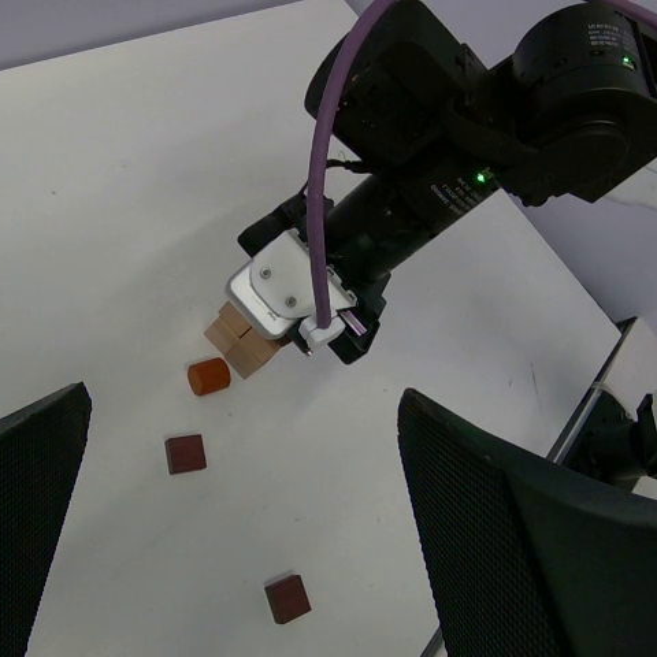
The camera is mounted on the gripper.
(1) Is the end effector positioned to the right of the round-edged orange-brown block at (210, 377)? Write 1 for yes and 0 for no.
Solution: 1
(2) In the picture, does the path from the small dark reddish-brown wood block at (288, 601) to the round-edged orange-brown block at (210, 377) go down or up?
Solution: up
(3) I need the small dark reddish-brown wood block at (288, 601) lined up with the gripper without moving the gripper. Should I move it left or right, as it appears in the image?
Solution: left
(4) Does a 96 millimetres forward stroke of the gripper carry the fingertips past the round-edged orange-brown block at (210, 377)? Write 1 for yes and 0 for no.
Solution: 0
